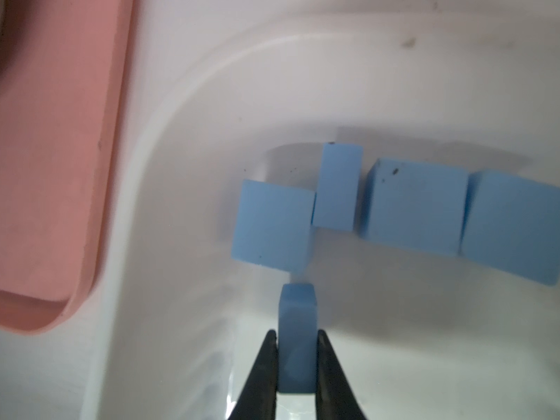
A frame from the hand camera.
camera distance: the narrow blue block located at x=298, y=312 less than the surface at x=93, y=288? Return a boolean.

true

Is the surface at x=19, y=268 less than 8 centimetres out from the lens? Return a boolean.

false

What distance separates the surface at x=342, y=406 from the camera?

Depth: 6.0 centimetres.

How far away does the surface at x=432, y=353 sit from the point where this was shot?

Looks like 10.2 centimetres.

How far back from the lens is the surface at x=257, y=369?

I'd estimate 7.4 centimetres.

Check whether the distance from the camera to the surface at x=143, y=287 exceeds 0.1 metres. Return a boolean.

false

